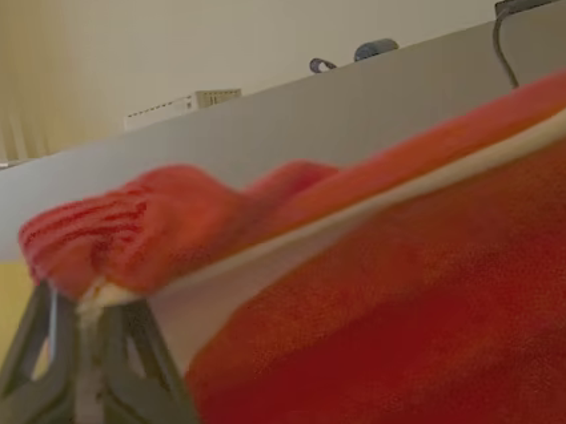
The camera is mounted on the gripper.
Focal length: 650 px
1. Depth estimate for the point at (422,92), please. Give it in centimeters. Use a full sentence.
The z-distance from the camera to the point at (422,92) is 85.4 centimeters.
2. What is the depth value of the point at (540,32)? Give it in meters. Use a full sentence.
Along the camera's viewing axis, the point at (540,32) is 0.774 meters out.
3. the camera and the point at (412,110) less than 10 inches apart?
no
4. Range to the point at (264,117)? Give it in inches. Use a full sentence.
The distance between the lens and the point at (264,117) is 39.3 inches.
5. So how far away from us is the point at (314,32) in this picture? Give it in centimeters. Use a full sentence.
The estimated depth of the point at (314,32) from the camera is 127.6 centimeters.
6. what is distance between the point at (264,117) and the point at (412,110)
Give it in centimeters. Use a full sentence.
From the point at (264,117) to the point at (412,110) it is 22.4 centimeters.
